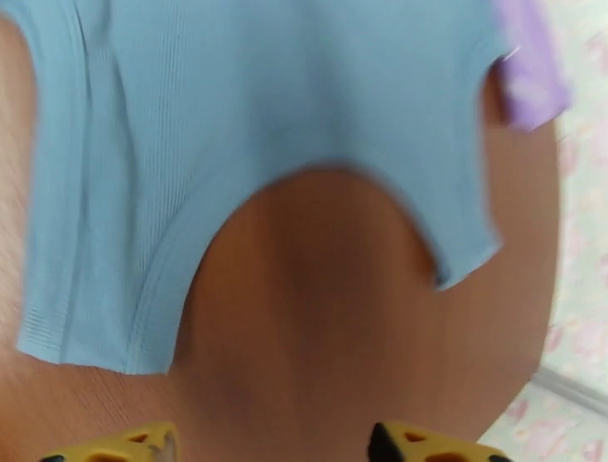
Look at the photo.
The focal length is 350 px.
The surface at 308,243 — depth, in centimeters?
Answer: 17.3 centimeters
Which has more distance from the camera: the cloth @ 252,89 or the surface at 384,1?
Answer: the surface at 384,1
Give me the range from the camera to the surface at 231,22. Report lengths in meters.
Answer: 0.133 meters
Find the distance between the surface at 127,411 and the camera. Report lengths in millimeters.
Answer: 136 millimeters
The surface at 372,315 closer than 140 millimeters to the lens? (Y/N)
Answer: N
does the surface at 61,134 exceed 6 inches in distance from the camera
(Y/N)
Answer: N
